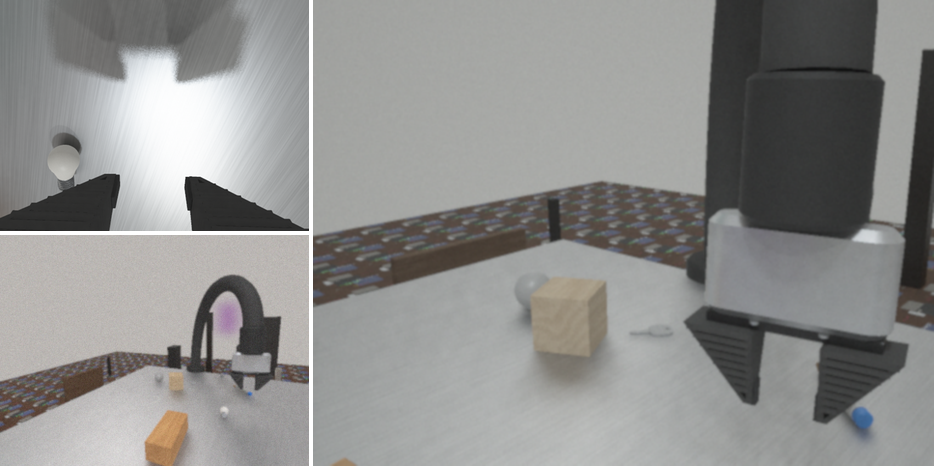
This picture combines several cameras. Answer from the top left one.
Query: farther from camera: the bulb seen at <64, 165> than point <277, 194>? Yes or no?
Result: No
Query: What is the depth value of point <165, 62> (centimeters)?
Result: 14.9 centimeters
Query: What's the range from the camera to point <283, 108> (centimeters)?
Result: 16.1 centimeters
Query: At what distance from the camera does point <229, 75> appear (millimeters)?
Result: 152 millimeters
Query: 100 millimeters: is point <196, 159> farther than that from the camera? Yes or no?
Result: Yes
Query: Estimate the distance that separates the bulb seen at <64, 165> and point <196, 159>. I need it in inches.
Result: 3.7 inches
